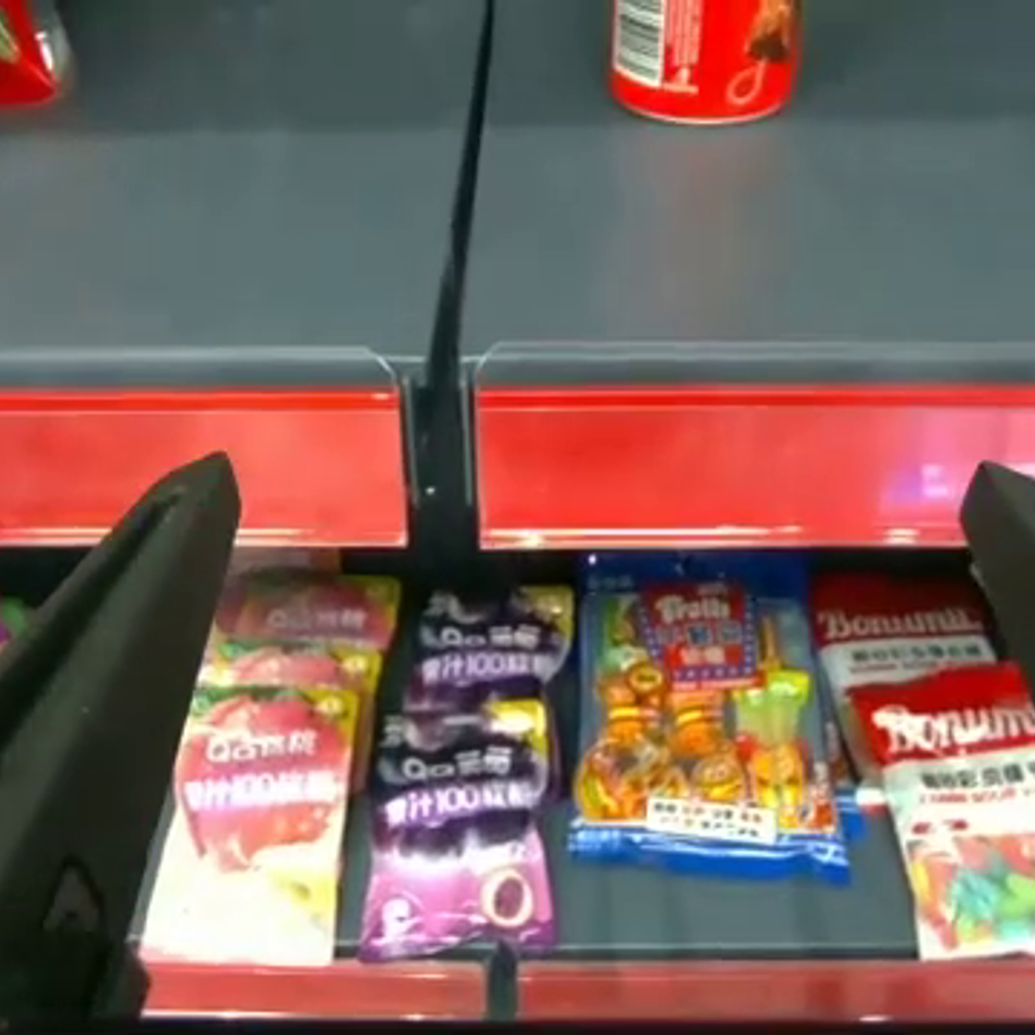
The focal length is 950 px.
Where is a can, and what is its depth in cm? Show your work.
Location: (705, 53)
Endpoints: (613, 61), (794, 61)
Apparent size = 794 - 613 = 181 px
Physical size ≈ 6.2 cm
Distance = focal length * physical size / apparent size = 950 * 6.2 / 181 = 32.5 cm
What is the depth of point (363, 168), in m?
0.31
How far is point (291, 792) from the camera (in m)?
0.57
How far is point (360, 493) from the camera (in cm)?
24.3
